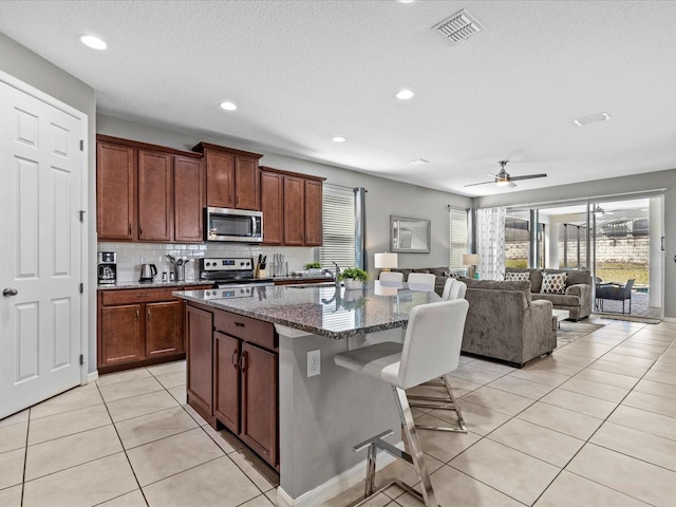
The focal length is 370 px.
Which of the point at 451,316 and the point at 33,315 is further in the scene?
the point at 33,315

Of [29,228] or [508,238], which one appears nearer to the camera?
[29,228]

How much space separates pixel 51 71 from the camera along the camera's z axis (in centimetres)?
301

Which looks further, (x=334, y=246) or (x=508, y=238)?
(x=508, y=238)

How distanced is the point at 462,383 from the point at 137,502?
261 cm

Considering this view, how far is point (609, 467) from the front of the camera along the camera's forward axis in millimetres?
2016

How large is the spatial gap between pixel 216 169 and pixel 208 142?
25.2 inches

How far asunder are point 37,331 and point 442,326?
3.12 metres

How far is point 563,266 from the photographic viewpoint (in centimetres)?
838

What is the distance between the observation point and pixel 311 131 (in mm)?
4559

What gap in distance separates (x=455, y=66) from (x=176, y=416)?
3.43 meters

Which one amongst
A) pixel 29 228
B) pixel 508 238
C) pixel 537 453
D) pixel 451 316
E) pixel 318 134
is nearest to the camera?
pixel 451 316

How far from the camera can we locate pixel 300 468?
1.69m

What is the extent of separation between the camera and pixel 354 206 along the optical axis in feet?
21.8

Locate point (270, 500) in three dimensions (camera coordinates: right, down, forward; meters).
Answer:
(-0.32, 1.17, 1.76)

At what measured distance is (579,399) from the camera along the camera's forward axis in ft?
9.72

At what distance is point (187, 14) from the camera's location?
2.38 meters

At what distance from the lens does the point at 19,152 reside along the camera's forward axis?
2754 mm

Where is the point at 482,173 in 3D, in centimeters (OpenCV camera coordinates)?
(265, -147, 680)

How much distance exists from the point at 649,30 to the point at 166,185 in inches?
174

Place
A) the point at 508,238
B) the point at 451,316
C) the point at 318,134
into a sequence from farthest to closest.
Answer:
the point at 508,238 > the point at 318,134 > the point at 451,316

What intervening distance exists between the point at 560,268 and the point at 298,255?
233 inches

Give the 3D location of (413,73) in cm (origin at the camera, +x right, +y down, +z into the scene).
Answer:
(64, -152, 311)
